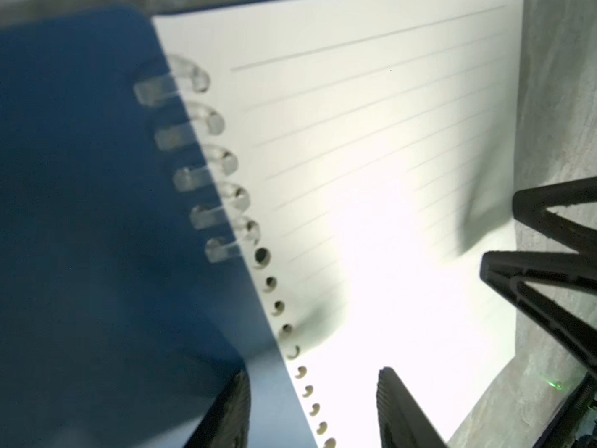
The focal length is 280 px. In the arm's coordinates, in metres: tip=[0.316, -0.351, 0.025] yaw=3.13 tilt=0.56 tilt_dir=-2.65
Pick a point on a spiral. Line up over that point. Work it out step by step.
Spiral: at (195, 135)
Where the gripper would land: (295, 351)
Gap right in the image: about -0.031 m
Gap up in the image: about 0.074 m
Image right, in the arm's axes = (cos(yaw), sin(yaw)) = (cos(3.13), sin(3.13)) = (-1.000, 0.012)
Image up, in the arm's axes = (-sin(yaw), cos(yaw)) = (-0.012, -1.000)
Move = gap right * image right + gap up * image up = -0.031 * (-1.000, 0.012) + 0.074 * (-0.012, -1.000) = (0.030, -0.074) m
Target = tip + move = (0.316, -0.351) + (0.030, -0.074) = (0.346, -0.425) m
Distance to move = sqrt(0.030^2 + (-0.074)^2) = 0.080 m
Already lined up (within 0.02 m)? 0.080 >= 0.02, so no
